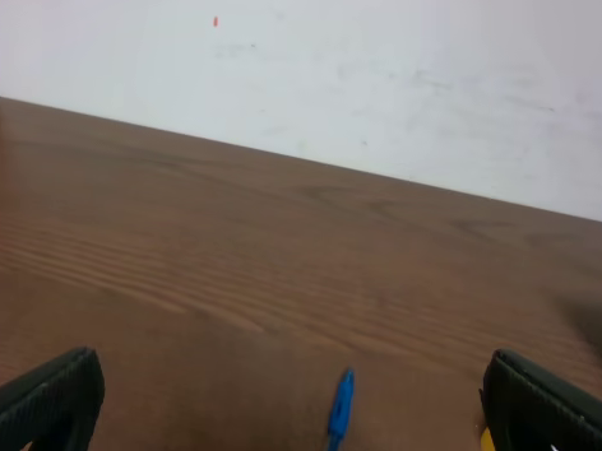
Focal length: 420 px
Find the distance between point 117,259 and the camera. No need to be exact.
37 cm
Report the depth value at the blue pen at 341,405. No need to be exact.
27 cm
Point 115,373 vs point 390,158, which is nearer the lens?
point 115,373
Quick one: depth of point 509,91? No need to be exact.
54 cm
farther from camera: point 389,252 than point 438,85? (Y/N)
N
